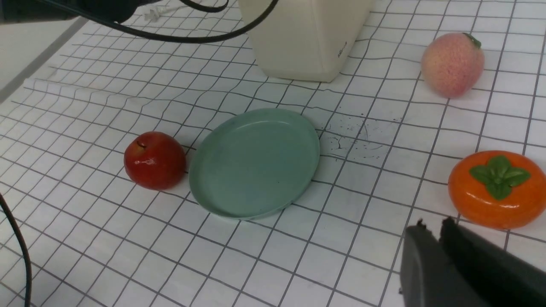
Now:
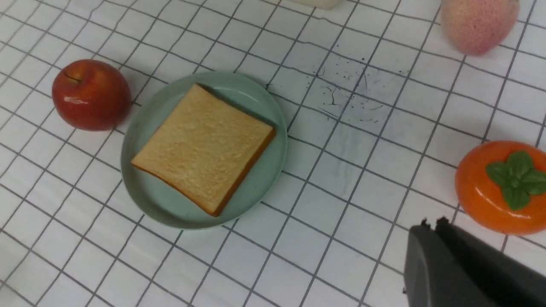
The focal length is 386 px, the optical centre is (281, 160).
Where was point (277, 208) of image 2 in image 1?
[296, 236]
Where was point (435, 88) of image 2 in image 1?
[426, 127]
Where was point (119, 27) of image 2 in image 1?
[164, 116]
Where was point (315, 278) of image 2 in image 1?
[334, 291]
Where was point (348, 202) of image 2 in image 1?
[359, 224]
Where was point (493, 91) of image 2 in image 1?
[477, 123]
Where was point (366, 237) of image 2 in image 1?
[378, 252]
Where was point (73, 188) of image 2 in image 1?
[123, 239]
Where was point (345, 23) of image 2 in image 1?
[345, 90]
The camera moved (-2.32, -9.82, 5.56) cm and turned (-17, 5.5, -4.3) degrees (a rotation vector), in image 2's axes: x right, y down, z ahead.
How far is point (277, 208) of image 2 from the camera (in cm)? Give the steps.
Same point in image 1: (296, 236)
Lens distortion: small
Corrected for the turn = (296, 236) rotated by (17, -5.5, 4.3) degrees = (257, 120)
Disparity in y = 120 - 208 = -88 px
Pixels from centre = 120 - 160 = -40 px
Depth = (focal length · move down - pixels from centre · move ahead) / disparity = (386 · (-9.82) - (-40) · 5.56) / (-88) = (-3790.52 - (-222.4)) / (-88) = -3568.12 / (-88) = 40.5 cm
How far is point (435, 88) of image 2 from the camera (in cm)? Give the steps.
Same point in image 1: (426, 127)
Lens distortion: small
Corrected for the turn = (426, 127) rotated by (17, -5.5, 4.3) degrees = (400, 19)
Disparity in y = 19 - 88 = -69 px
Pixels from centre = 19 - 160 = -141 px
Depth = (focal length · move down - pixels from centre · move ahead) / disparity = (386 · (-9.82) - (-141) · 5.56) / (-69) = (-3790.52 - (-783.96)) / (-69) = -3006.56 / (-69) = 43.6 cm
